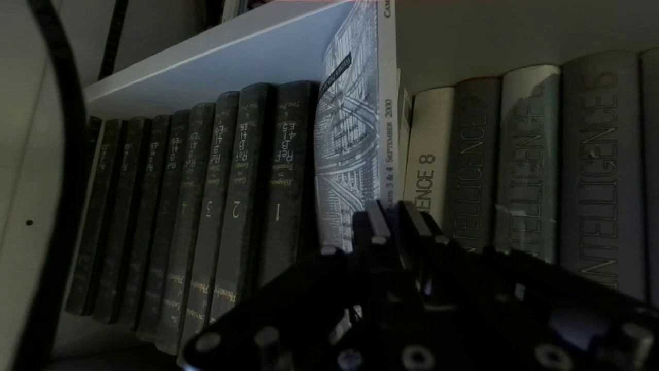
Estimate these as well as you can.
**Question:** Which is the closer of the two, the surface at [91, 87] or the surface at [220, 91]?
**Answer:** the surface at [220, 91]

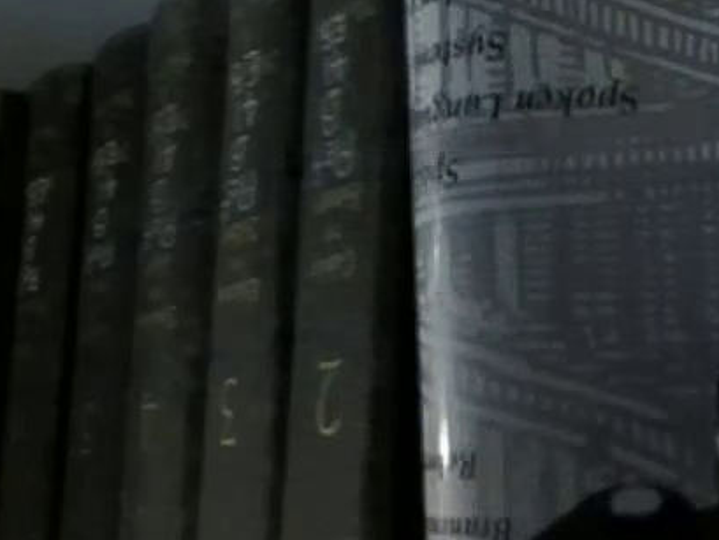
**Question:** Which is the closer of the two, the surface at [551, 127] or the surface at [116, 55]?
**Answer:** the surface at [551, 127]

